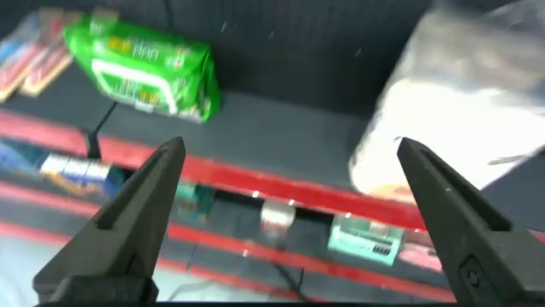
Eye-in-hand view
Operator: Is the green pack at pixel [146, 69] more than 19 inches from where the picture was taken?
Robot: no
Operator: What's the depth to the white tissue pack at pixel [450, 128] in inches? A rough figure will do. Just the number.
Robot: 10
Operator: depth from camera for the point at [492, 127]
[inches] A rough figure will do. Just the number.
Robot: 9
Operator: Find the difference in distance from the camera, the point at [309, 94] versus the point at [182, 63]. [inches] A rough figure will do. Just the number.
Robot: 5
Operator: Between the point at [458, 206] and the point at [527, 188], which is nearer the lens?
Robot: point at [458, 206]
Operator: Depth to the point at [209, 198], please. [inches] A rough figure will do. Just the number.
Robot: 28
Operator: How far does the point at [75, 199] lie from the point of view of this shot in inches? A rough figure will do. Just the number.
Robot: 29
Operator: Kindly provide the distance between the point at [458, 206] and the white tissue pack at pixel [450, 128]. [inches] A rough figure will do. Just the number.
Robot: 8
